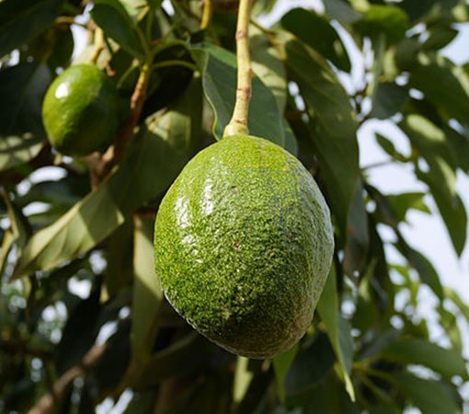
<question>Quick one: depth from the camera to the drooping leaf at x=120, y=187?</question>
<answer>~79.4 cm</answer>
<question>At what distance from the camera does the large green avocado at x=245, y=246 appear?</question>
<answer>~51.9 cm</answer>
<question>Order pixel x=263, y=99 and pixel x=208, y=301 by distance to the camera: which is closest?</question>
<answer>pixel x=208, y=301</answer>
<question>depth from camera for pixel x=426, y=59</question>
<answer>~97.9 cm</answer>
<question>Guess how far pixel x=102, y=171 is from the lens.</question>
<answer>~84.3 cm</answer>
